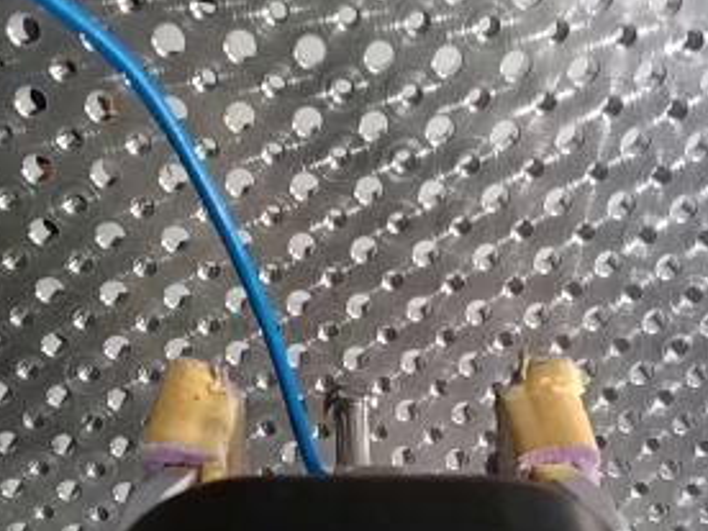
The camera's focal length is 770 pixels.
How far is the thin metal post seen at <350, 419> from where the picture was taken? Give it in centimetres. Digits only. 25.8
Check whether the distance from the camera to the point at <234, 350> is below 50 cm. yes
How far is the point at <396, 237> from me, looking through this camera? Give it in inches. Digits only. 9.7
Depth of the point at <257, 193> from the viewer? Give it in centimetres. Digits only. 23.9
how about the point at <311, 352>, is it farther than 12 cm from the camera yes
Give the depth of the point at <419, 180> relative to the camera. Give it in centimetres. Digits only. 23.9
